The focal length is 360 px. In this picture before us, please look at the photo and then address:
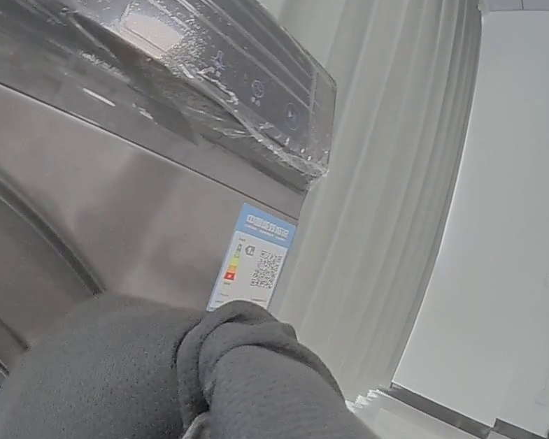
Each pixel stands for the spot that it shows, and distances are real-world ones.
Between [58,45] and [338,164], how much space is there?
1034 millimetres

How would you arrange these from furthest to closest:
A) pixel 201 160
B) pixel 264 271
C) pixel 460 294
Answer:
pixel 460 294
pixel 264 271
pixel 201 160

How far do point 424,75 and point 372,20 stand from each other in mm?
569

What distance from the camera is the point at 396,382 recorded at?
2.277m

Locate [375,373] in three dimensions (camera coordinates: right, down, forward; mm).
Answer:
(582, 867, 1948)

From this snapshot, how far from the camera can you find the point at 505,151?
221.4 centimetres

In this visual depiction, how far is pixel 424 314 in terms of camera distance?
2.287m

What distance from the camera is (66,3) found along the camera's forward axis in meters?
0.118

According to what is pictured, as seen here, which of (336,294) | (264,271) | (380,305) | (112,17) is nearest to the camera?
(112,17)

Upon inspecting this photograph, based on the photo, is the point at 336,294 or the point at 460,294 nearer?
the point at 336,294

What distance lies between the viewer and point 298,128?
247 millimetres

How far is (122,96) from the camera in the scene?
0.153m

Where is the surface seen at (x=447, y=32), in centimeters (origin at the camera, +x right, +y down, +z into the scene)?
(93.3, -98.2, 172.3)

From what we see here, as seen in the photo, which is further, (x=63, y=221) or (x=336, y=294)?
(x=336, y=294)

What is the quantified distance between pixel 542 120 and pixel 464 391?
5.983 ft

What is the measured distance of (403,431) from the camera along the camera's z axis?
170.0 centimetres

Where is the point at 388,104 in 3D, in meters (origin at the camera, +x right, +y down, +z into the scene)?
(0.425, -0.422, 1.293)

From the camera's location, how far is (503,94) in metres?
2.268

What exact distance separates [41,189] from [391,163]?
4.620 ft

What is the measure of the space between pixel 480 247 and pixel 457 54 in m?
1.191

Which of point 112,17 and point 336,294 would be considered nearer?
point 112,17

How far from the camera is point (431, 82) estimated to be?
1610mm
